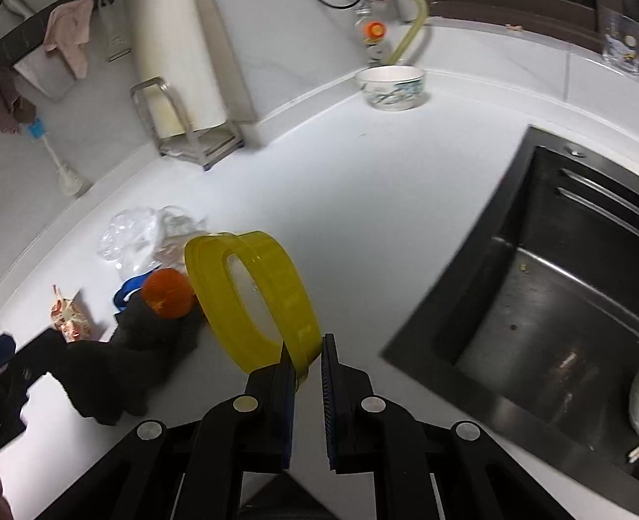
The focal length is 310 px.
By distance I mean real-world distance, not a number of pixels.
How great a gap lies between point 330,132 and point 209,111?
0.179 metres

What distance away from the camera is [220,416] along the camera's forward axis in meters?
0.067

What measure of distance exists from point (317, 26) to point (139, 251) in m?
0.456

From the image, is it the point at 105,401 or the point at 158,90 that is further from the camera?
the point at 158,90

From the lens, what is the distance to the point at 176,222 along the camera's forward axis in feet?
0.698

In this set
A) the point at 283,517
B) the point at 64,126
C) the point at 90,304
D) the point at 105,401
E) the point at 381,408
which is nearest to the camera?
the point at 381,408

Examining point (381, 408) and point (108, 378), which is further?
point (108, 378)

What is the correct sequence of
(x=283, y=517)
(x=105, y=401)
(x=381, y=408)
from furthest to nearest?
1. (x=105, y=401)
2. (x=283, y=517)
3. (x=381, y=408)

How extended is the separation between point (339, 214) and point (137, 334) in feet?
0.708

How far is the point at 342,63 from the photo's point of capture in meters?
0.491

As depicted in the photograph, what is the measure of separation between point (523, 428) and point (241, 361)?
0.563 ft

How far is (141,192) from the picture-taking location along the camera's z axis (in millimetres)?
457

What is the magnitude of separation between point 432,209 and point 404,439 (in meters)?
0.248

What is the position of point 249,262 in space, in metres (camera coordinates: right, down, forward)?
(-0.023, 0.001, 0.098)

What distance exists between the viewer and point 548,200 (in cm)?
36.0

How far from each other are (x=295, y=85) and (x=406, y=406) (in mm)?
478

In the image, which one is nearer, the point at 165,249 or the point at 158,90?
the point at 165,249

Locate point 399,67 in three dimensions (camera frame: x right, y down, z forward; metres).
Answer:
(0.144, -0.343, 0.454)

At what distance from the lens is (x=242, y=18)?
0.321 m

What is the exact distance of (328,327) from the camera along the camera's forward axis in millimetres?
214

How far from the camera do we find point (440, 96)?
473 mm

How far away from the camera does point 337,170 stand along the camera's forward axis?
351mm

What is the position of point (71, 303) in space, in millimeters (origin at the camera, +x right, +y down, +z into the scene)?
(-292, 47, 270)
